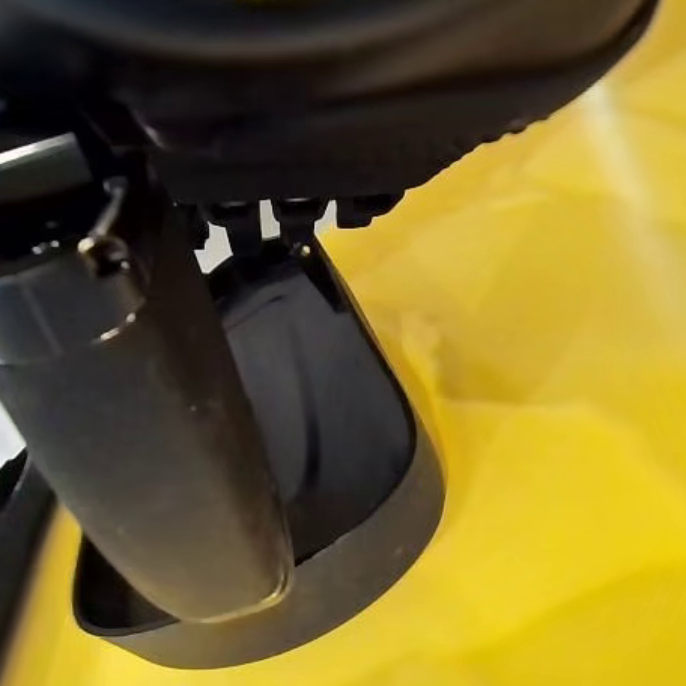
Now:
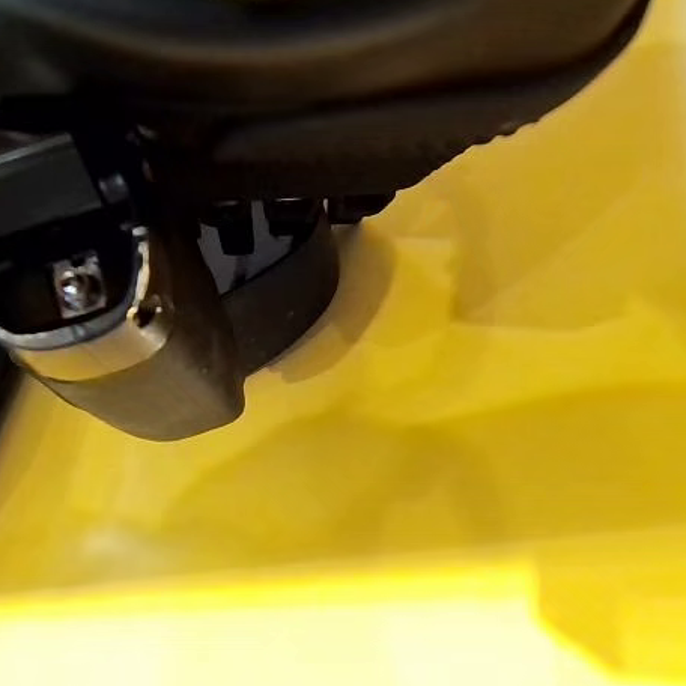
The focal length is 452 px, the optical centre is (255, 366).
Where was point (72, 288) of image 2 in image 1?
moved
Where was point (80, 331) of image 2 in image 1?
moved
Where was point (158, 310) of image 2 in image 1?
on the gripper
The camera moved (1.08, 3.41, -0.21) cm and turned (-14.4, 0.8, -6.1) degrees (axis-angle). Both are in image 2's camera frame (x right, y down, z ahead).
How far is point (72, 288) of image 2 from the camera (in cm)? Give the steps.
In image 1: it moved, so can't triangulate
Depth ≈ 5.8 cm
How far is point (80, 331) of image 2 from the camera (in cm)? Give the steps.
In image 1: it moved, so can't triangulate
Depth ≈ 5.7 cm
